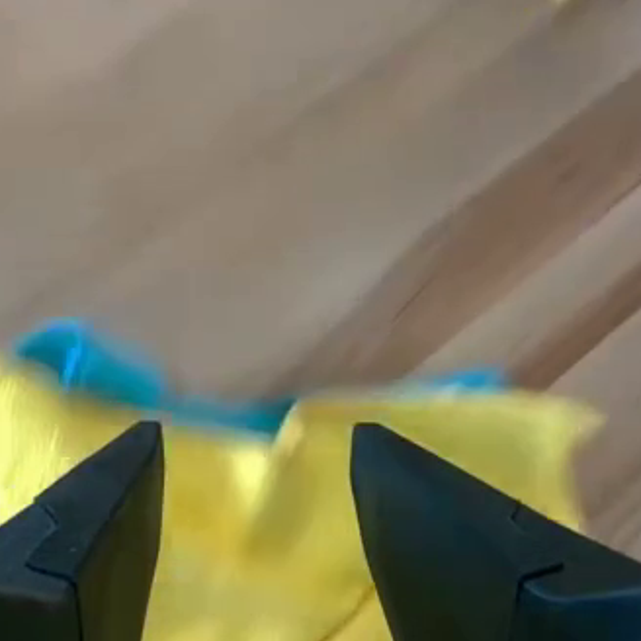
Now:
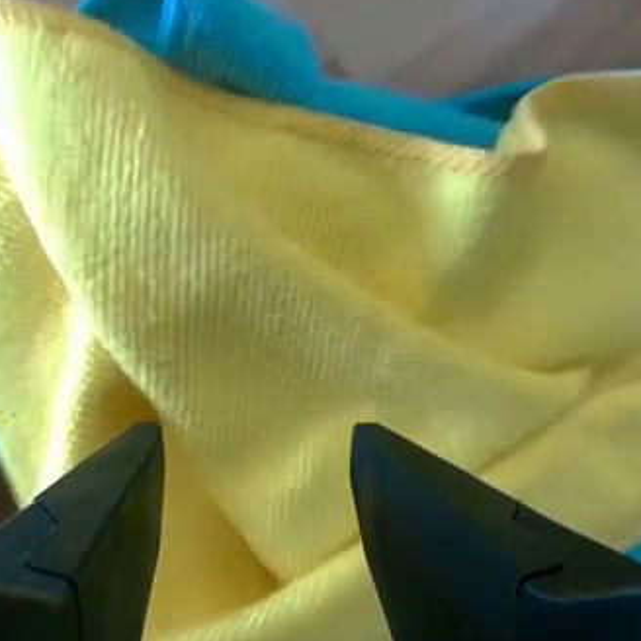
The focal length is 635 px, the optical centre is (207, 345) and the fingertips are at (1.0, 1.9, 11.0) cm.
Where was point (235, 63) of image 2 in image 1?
[117, 384]
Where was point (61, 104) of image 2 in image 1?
[4, 412]
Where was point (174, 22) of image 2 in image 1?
[77, 361]
